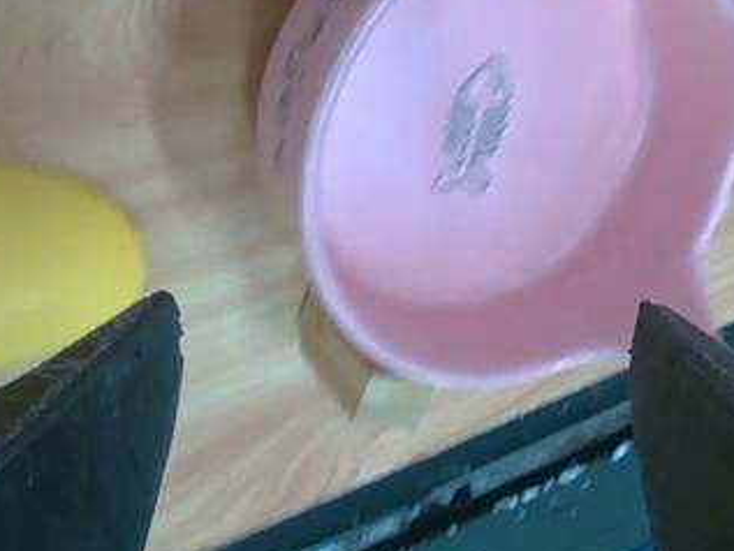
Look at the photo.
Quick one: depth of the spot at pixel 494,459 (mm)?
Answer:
About 364 millimeters
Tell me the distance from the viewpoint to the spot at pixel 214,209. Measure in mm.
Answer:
About 273 millimeters
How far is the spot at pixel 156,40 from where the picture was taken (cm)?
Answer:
About 24.5 centimeters
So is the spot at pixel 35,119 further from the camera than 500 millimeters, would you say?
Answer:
No
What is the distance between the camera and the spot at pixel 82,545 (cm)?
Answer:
About 10.8 centimeters
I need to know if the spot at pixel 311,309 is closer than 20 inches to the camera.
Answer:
Yes
